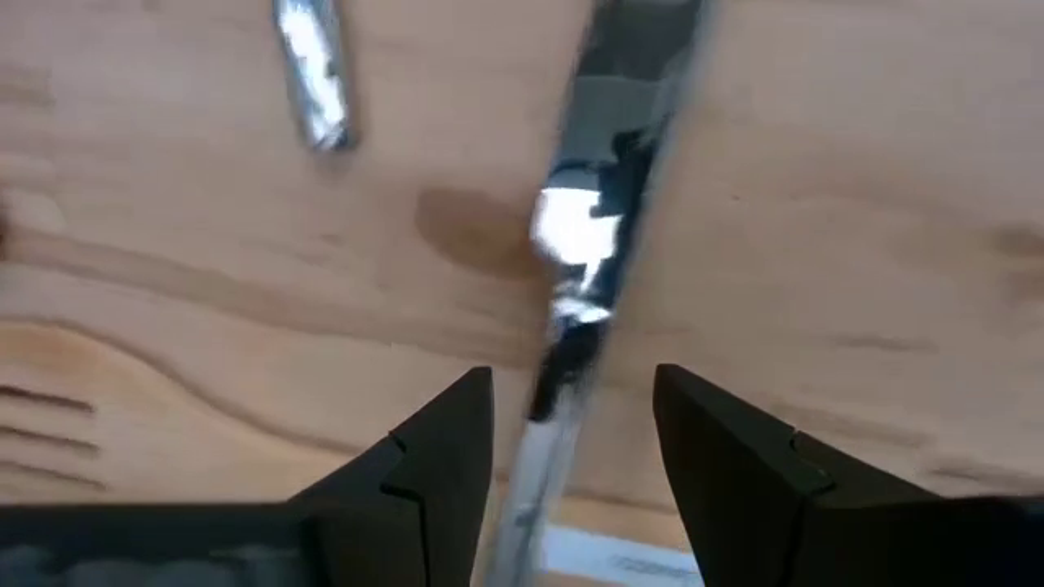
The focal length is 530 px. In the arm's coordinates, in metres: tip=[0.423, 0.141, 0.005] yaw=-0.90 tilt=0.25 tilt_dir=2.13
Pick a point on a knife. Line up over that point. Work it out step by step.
Knife: pixel (581, 279)
Going straight down, the gripper lands at: (583, 381)
Offset right in the image ≈ -0.001 m
Offset up in the image ≈ 0.021 m
Image right, in the arm's axes = (cos(yaw), sin(yaw)) = (cos(-0.90), sin(-0.90)) = (0.622, -0.783)
Image up, in the arm's axes = (-sin(yaw), cos(yaw)) = (0.783, 0.622)
Move = offset right × image right + offset up × image up = -0.001 × (0.622, -0.783) + 0.021 × (0.783, 0.622) = (0.016, 0.014) m
Target = tip + move = (0.423, 0.141) + (0.016, 0.014) = (0.439, 0.155) m
Length of the move = √(0.016² + 0.014²) = 0.021 m
Lined up already (within 0.02 m)? 0.021 ≥ 0.02, so no
